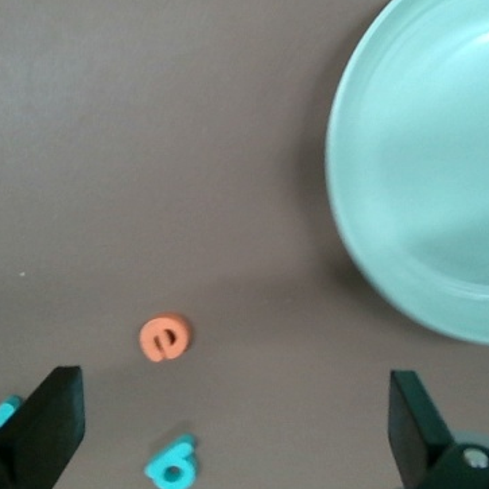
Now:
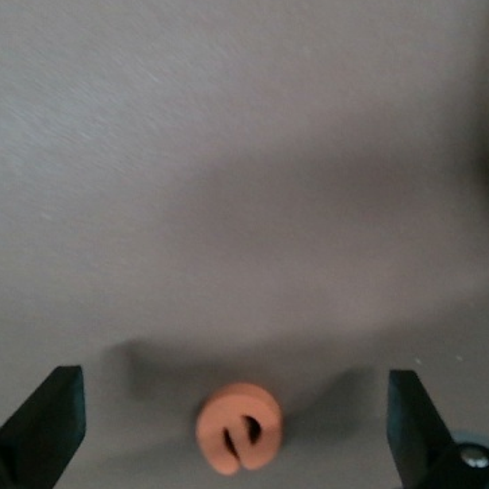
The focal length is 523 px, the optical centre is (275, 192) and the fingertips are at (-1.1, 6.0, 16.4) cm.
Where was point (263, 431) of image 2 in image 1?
[178, 337]
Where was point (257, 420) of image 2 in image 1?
[174, 332]
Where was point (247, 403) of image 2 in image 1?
[168, 322]
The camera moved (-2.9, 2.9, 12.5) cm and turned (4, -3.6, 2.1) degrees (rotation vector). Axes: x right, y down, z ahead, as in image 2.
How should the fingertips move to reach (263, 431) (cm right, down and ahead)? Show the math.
Same point in image 1: (178, 337)
Lens distortion: small
Corrected for the turn = (178, 337) rotated by (-4, 3.6, -2.1) degrees = (216, 379)
Parallax in y = 379 - 431 = -52 px
Pixels from centre = 379 - 192 = 187 px
Depth = (focal length * move down - pixels from centre * move ahead) / parallax = (523 * 2.9 - 187 * 12.5) / (-52) = (1516.7 - 2337.5) / (-52) = -820.8 / (-52) = 15.8 cm
Right of the camera = (x - centre x) * depth / focal length = (263 - 275) * 15.8 / 523 = -0.4 cm
Down from the camera = (y - centre y) * depth / focal length = (431 - 192) * 15.8 / 523 = 7.2 cm
From the fingertips = (right, down, depth) - fingertips = (-0.4, 7.2, 15.8) - (-1.1, 6.0, 16.4) = (0.7, 1.2, -0.6) cm
Between the fingers? maybe
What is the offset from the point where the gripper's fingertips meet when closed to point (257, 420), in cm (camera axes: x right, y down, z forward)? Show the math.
Same point in image 1: (174, 332)
Lens distortion: small
Corrected for the turn = (174, 332) rotated by (-4, 3.6, -2.1) degrees = (212, 373)
Parallax in y = 373 - 420 = -47 px
Pixels from centre = 373 - 192 = 181 px
Depth = (focal length * move down - pixels from centre * move ahead) / parallax = (523 * 2.9 - 181 * 12.5) / (-47) = (1516.7 - 2262.5) / (-47) = -745.8 / (-47) = 15.9 cm
Right of the camera = (x - centre x) * depth / focal length = (257 - 275) * 15.9 / 523 = -0.5 cm
Down from the camera = (y - centre y) * depth / focal length = (420 - 192) * 15.9 / 523 = 6.9 cm
From the fingertips = (right, down, depth) - fingertips = (-0.5, 6.9, 15.9) - (-1.1, 6.0, 16.4) = (0.6, 0.9, -0.5) cm
Between the fingers? yes
